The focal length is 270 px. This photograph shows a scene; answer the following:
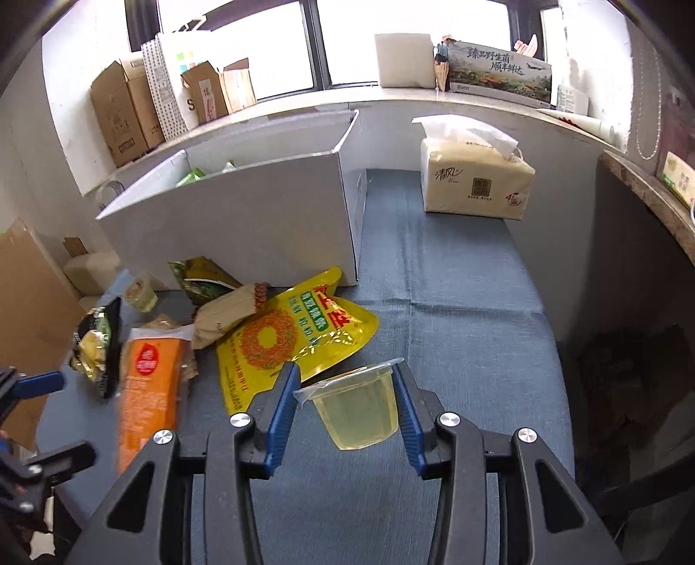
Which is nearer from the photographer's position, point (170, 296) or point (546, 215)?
point (170, 296)

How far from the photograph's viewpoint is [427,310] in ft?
0.68

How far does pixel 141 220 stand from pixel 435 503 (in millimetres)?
323

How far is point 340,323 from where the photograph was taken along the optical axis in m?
0.19

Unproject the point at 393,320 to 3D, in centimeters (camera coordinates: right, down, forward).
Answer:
(4.0, 1.6, 20.5)

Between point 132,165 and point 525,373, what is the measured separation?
0.82 m

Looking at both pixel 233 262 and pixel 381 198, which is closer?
pixel 233 262

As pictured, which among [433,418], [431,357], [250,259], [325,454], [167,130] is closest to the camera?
[433,418]

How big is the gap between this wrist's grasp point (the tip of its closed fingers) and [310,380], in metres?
0.06

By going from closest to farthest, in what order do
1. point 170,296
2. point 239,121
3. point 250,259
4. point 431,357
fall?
point 431,357
point 250,259
point 170,296
point 239,121

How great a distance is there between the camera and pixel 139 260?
0.782 feet

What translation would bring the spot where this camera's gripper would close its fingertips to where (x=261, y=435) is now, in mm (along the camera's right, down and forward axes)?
(-25, 3, -60)

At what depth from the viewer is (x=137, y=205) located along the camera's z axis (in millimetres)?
182

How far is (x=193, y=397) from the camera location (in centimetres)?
17.9

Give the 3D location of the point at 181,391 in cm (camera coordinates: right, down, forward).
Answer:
(-12.1, 6.8, 16.7)

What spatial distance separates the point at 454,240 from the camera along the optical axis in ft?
0.87

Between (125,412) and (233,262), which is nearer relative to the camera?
(125,412)

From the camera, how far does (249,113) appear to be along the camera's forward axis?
18.69 inches

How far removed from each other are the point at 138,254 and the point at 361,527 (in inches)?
12.66

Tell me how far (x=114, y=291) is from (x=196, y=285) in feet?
0.78

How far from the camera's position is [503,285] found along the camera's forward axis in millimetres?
214

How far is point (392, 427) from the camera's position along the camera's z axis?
0.11 metres

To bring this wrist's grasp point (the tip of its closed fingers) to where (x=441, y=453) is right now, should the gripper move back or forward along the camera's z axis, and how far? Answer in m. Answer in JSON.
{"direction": "back", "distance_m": 0.065}

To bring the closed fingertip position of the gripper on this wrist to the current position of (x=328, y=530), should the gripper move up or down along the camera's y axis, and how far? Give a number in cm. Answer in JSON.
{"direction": "down", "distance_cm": 9.5}

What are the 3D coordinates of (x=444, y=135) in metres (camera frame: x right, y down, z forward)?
(0.125, -0.202, 0.265)

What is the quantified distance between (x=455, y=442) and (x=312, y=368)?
0.12 metres

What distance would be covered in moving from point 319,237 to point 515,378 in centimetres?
18.0
